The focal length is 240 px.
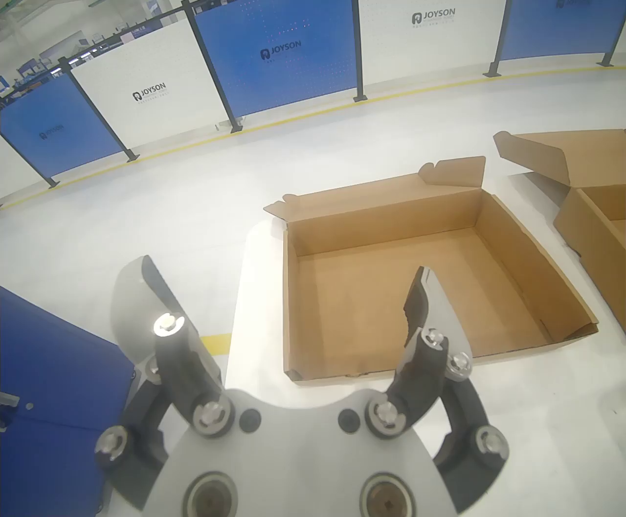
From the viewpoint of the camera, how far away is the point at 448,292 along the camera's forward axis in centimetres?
32.2

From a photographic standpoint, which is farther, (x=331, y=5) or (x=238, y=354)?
(x=331, y=5)

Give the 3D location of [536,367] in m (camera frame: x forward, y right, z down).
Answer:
(0.245, 0.265, 0.125)

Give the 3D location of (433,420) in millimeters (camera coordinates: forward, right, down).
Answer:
(239, 139, 173)

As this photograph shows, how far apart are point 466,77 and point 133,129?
13.616 ft

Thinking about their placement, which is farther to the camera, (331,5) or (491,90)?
(491,90)

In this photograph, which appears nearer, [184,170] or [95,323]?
[95,323]

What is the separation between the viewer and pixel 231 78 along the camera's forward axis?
2513 mm

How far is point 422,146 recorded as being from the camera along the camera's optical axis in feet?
6.16

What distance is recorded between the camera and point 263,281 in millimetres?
398

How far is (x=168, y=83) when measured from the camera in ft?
8.27

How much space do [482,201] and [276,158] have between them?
2167 mm

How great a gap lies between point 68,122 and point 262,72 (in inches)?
102.72

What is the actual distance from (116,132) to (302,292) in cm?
393.3

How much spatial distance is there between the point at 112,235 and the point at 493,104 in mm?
3759

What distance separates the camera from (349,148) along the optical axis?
208.9 centimetres

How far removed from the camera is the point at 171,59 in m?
2.34

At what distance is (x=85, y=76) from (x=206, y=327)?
3286 mm

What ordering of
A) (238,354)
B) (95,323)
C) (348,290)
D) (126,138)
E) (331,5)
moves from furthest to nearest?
(126,138), (331,5), (95,323), (348,290), (238,354)

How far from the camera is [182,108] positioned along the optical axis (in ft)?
9.05

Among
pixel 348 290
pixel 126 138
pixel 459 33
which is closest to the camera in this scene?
pixel 348 290

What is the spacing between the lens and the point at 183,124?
2.90 meters

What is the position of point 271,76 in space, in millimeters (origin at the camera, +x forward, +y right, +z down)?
(2516, -350, -2009)
